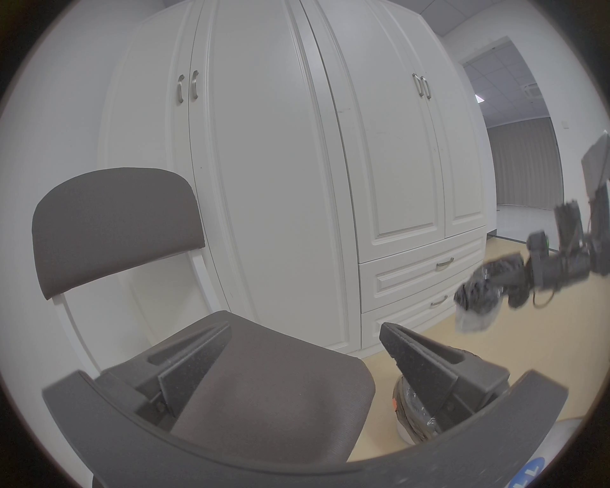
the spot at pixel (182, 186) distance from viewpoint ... 31.6 centimeters
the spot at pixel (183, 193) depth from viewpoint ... 31.8 centimeters
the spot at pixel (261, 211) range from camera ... 40.1 centimeters
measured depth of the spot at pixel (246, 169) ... 37.4 centimeters
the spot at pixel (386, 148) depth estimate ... 41.6 centimeters
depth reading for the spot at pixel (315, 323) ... 49.5 centimeters
